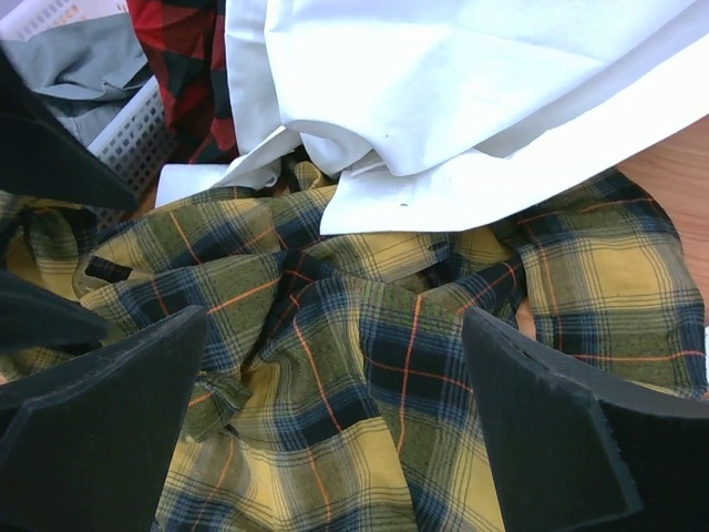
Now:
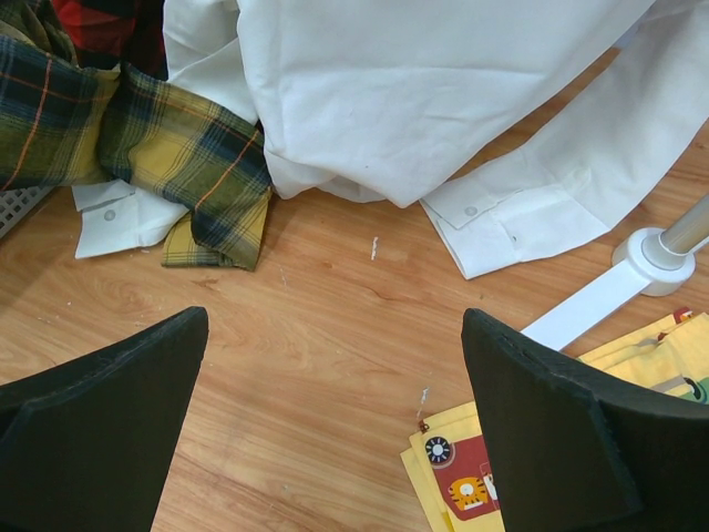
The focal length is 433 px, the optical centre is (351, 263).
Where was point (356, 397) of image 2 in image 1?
hidden
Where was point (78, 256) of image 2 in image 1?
hidden
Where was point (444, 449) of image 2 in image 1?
hidden
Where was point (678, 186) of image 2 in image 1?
out of view
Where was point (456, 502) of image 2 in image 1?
out of view
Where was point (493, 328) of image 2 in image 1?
on the gripper
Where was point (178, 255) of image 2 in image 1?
hidden
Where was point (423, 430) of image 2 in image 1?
hidden
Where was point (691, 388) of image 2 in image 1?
out of view
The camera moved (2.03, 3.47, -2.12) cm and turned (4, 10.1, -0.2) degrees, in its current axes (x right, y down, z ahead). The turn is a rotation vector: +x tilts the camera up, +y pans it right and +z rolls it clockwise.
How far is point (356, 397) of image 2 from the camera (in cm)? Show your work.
Same point in image 1: hidden, so can't triangulate
Estimated depth ≈ 34.1 cm
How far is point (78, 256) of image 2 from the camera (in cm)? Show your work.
Same point in image 1: hidden, so can't triangulate
Estimated depth ≈ 39.7 cm
